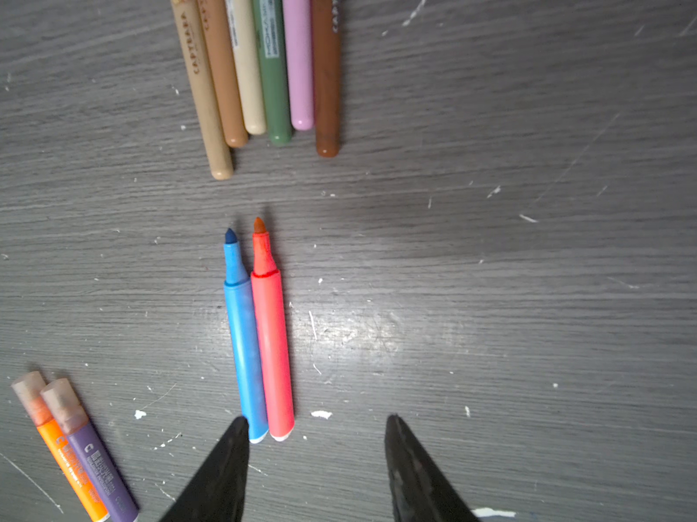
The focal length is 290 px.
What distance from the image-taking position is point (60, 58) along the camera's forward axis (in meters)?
0.130

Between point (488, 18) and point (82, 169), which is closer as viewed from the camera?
point (488, 18)

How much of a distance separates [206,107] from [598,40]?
0.148m

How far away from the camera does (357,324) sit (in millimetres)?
156

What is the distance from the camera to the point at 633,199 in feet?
0.412

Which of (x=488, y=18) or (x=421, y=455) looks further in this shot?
(x=488, y=18)

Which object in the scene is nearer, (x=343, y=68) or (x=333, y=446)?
(x=343, y=68)

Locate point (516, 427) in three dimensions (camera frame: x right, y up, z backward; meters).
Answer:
(0.087, -0.082, -0.163)

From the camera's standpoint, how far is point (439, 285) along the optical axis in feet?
0.473

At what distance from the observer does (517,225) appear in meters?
0.133

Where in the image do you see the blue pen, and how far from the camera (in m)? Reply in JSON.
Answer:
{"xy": [243, 344], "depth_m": 0.150}

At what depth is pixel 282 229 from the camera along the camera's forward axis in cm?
14.4

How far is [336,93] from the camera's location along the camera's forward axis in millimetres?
117

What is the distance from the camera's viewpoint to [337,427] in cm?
17.8

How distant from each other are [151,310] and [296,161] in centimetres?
12.5

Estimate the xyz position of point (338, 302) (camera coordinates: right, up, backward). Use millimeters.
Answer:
(-6, -21, -153)

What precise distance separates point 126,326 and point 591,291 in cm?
25.2

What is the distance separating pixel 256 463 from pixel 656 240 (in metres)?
0.241
